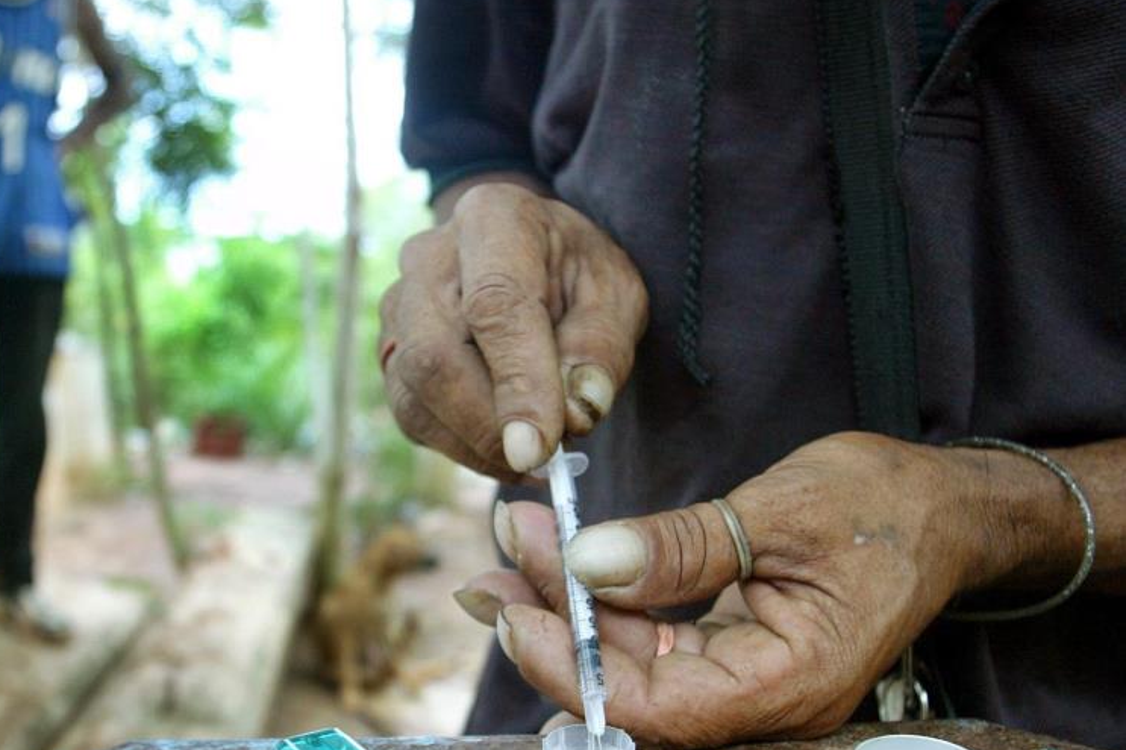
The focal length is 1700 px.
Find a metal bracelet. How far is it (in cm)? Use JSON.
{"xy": [1087, 534], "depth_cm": 53.5}
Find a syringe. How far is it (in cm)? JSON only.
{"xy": [578, 590], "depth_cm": 53.9}
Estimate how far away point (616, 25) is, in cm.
59.8
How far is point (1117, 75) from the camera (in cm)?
52.2
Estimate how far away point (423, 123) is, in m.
0.72
